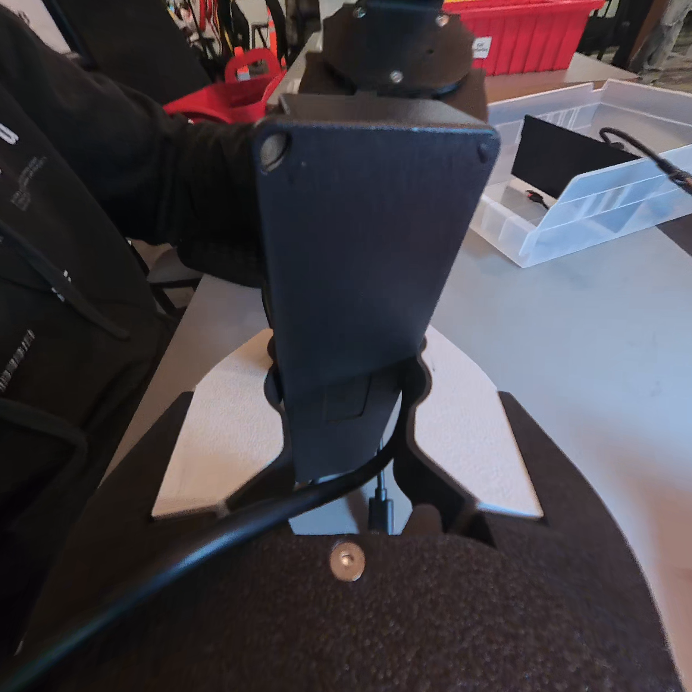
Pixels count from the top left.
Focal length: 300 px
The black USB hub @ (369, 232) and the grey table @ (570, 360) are two hundred seventy-one millimetres apart.
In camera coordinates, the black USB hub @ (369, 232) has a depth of sixty-four millimetres.
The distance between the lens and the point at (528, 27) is six hundred sixteen millimetres.
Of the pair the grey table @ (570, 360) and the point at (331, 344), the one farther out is the grey table @ (570, 360).
